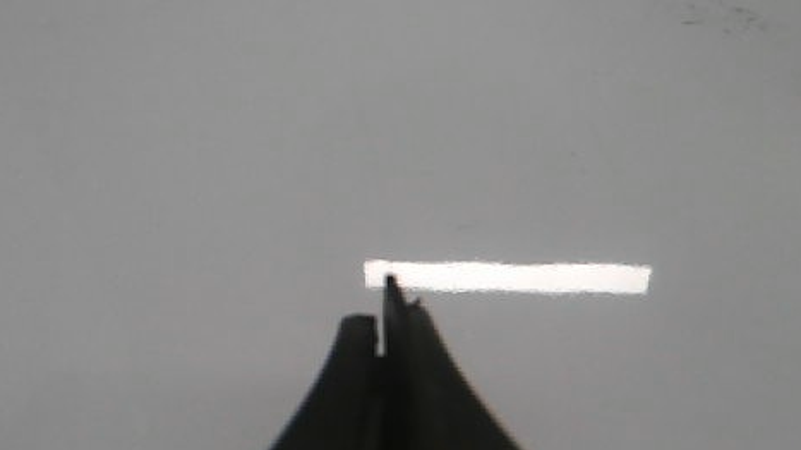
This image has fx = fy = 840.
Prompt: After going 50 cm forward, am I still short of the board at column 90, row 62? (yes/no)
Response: No

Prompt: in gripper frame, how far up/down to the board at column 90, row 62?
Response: Down: 2.5 cm

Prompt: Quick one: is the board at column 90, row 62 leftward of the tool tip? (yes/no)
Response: Yes

